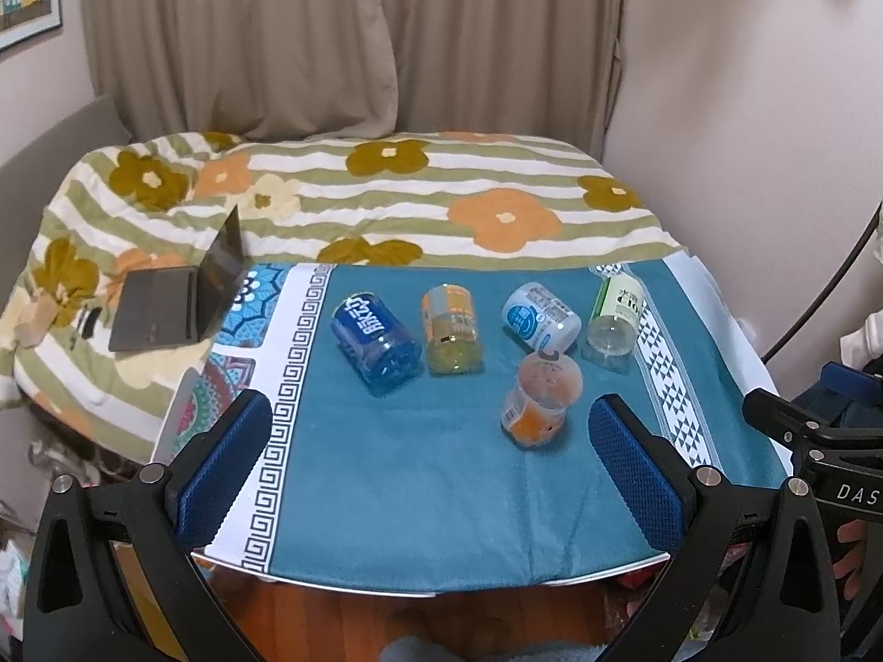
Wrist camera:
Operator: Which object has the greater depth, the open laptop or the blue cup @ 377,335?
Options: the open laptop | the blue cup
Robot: the open laptop
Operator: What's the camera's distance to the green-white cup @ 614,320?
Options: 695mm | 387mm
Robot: 387mm
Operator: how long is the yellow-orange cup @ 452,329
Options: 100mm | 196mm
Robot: 100mm
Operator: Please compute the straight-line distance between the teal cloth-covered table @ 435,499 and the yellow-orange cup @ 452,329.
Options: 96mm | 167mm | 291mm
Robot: 167mm
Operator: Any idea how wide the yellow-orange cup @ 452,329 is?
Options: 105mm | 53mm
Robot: 53mm
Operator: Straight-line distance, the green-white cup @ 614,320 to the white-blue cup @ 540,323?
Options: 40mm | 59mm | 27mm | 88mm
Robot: 88mm
